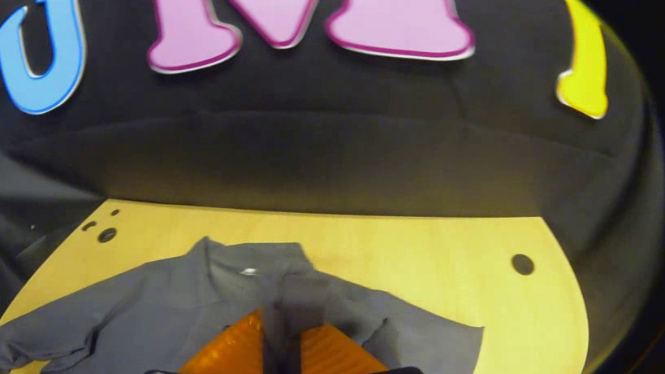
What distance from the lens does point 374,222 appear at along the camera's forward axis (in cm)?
47.4

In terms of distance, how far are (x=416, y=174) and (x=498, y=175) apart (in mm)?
152

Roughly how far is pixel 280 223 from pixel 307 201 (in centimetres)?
7.1

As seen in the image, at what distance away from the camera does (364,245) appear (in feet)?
1.393

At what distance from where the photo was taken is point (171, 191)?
18.27 inches

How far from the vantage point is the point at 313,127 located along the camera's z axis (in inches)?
12.48

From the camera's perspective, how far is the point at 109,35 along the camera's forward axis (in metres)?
0.178

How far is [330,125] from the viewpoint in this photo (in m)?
0.315

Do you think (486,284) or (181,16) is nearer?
(181,16)

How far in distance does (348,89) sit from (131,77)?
27.9 cm

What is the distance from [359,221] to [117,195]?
603 millimetres

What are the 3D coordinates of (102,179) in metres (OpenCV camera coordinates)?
(-0.536, -0.028, 0.439)

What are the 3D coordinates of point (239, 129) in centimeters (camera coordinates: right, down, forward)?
(-12.0, -8.8, 32.1)

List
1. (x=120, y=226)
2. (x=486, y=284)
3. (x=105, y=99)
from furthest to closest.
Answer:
(x=120, y=226)
(x=486, y=284)
(x=105, y=99)

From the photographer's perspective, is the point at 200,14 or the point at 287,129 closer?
the point at 200,14

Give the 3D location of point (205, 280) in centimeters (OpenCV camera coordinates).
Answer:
(-18.5, 16.1, 33.4)

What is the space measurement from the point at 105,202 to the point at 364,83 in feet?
2.456

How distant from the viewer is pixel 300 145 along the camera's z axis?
34.3 centimetres

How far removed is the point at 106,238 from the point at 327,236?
494 millimetres

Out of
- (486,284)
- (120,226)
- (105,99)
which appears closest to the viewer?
(105,99)

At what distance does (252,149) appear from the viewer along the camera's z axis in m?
0.353

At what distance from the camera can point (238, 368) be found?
7.3cm

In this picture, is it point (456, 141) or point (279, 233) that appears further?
point (279, 233)
